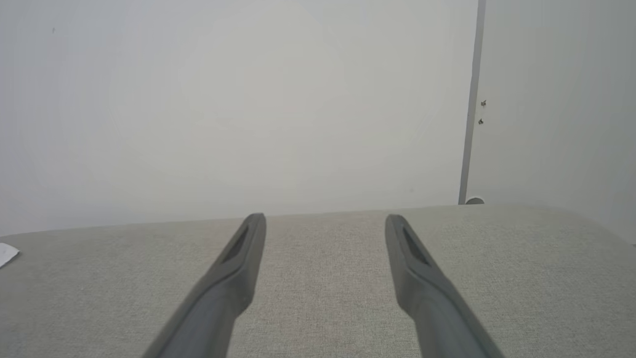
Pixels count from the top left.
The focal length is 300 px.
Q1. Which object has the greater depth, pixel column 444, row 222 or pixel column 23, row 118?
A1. Pixel column 23, row 118.

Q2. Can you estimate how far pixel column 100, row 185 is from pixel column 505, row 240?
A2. 31.1 inches.

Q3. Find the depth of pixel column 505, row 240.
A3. 14.4 inches.

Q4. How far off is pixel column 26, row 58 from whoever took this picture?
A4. 23.2 inches.

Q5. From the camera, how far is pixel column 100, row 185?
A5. 26.8 inches.

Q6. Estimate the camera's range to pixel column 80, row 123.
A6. 24.8 inches.

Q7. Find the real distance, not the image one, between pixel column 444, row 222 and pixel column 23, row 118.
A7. 33.5 inches.

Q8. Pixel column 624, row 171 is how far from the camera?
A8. 25.4 inches.

